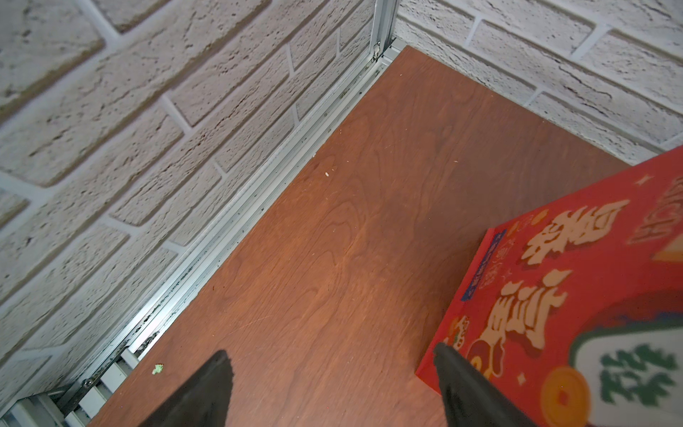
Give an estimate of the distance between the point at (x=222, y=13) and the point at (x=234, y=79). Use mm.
Best guess: 58 millimeters.
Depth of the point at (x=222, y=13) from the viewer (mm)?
That's 215 millimeters.
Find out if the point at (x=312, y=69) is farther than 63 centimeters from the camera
no
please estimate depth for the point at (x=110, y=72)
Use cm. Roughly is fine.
17 centimeters from the camera.
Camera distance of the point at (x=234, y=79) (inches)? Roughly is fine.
Estimated at 10 inches.
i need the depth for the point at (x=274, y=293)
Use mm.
Maybe 312 millimeters.
